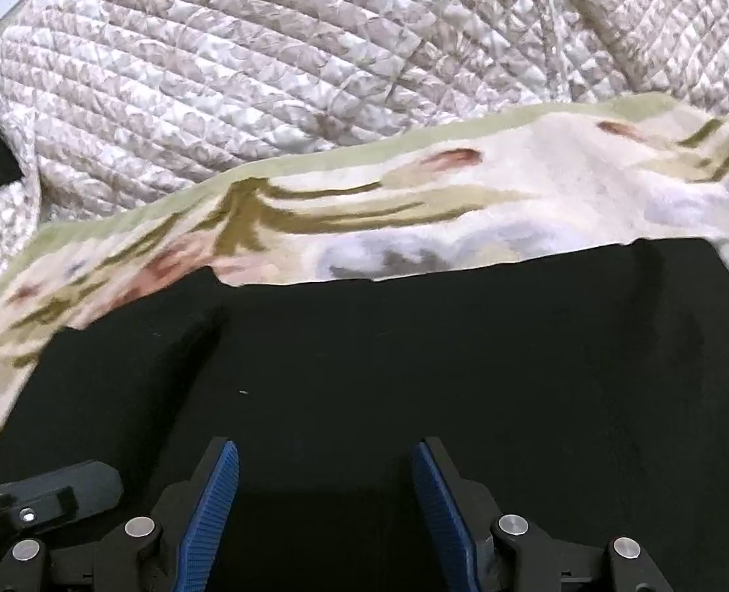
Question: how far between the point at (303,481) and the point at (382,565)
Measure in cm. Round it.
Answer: 4 cm

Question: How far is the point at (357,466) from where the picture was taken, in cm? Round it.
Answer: 13 cm

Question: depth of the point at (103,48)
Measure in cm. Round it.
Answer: 41 cm

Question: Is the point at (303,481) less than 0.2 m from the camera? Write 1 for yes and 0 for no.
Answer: 1

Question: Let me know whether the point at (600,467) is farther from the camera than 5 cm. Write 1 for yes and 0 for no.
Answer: 1

